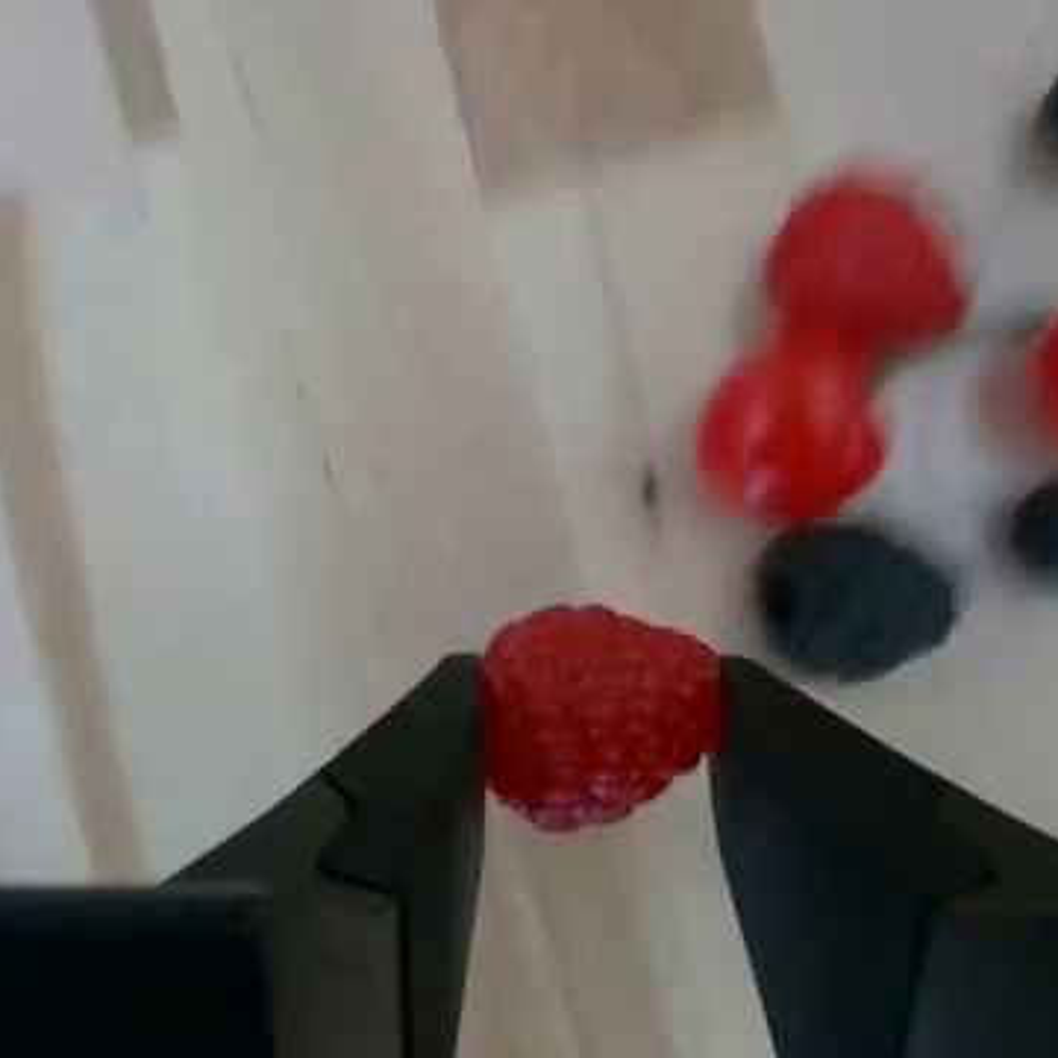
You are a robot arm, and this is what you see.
How much jaw opening does the single red raspberry require, in inches? Answer in JSON.
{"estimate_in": 0.9}
What's the range from the camera to the single red raspberry, in inches? Answer in JSON.
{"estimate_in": 3.5}
